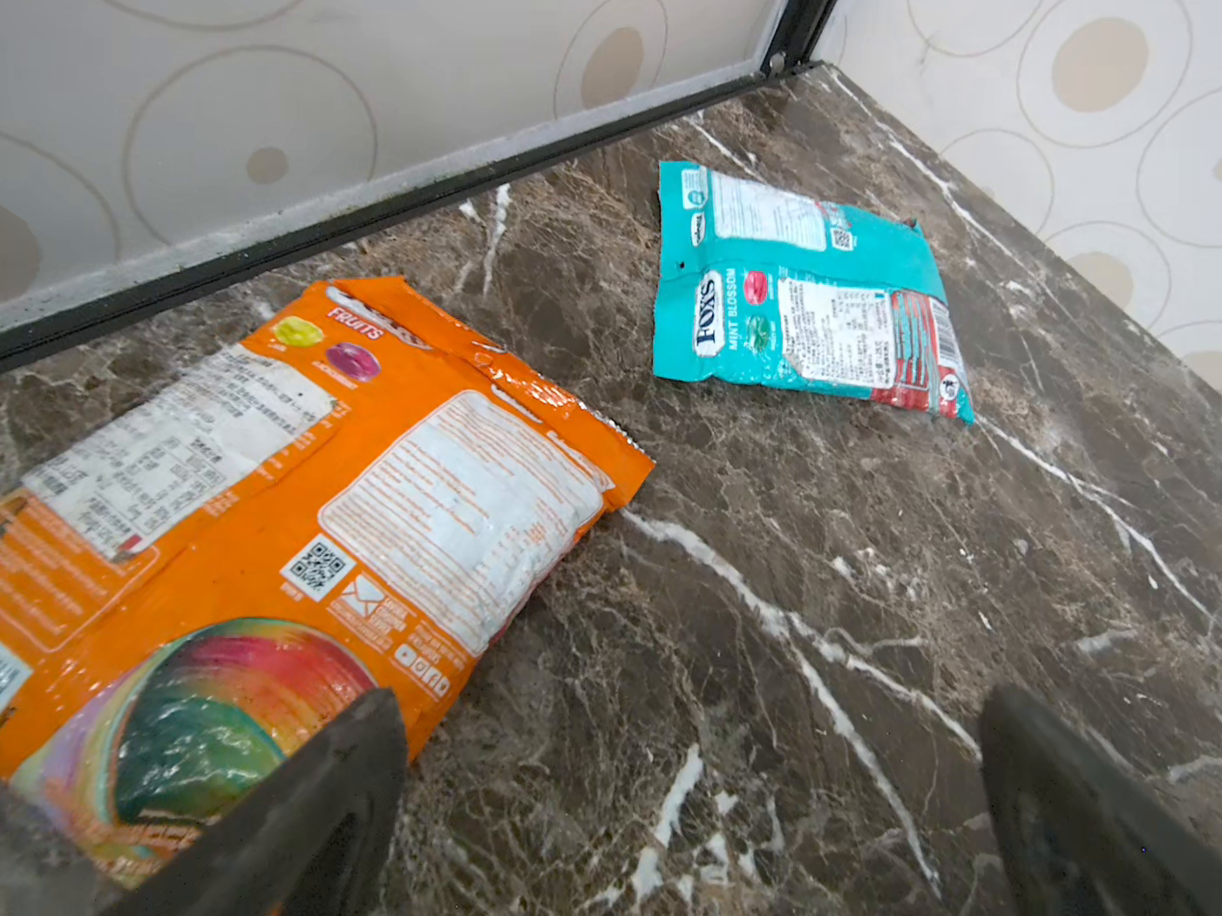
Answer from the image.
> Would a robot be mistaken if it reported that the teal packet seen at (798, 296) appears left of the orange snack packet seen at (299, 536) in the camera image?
yes
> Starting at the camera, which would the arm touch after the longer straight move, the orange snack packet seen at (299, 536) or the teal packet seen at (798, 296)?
the teal packet
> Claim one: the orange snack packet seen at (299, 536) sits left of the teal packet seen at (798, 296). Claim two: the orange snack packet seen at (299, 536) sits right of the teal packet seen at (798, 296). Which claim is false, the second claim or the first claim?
the second claim
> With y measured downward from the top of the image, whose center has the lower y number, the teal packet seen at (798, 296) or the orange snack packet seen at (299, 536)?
the teal packet
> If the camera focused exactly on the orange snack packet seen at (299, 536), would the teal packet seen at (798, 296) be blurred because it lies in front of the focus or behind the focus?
behind the focus
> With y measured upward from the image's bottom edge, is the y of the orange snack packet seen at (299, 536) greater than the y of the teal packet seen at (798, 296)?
no
